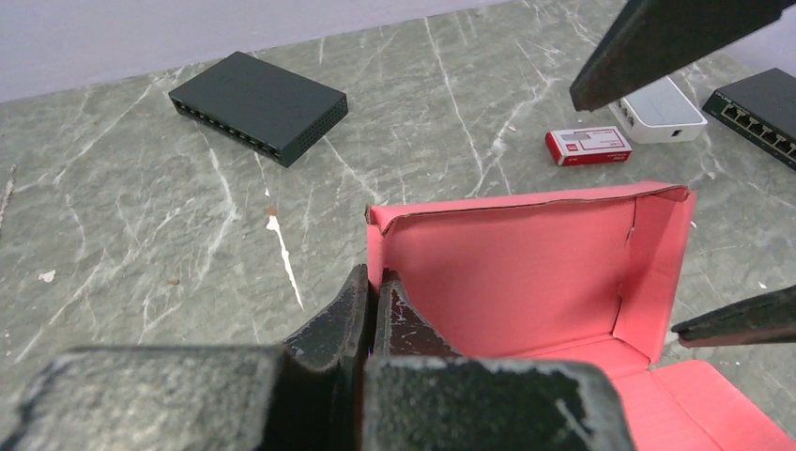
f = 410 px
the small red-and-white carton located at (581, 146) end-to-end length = 7.8 cm
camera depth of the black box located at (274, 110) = 40.5 cm
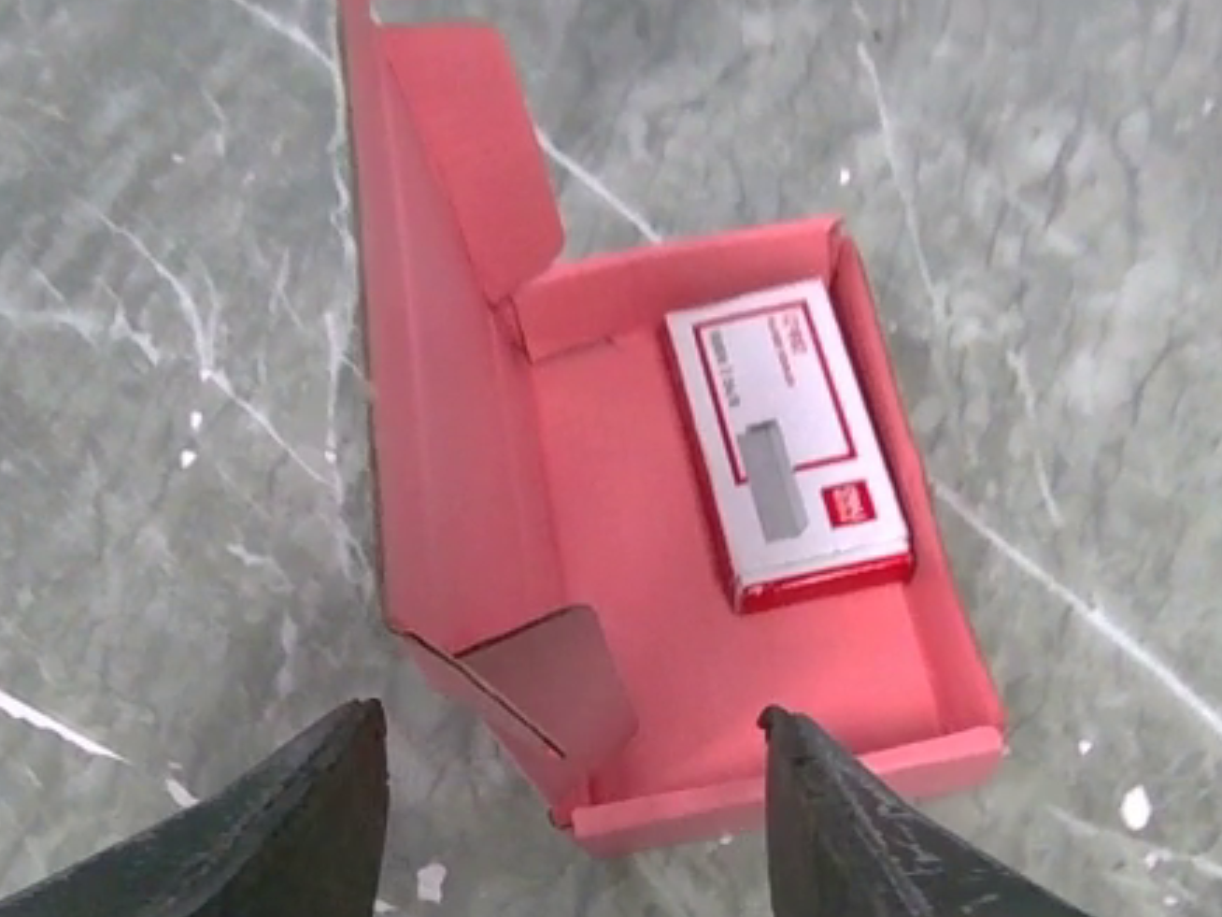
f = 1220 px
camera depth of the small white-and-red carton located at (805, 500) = 25.5 cm
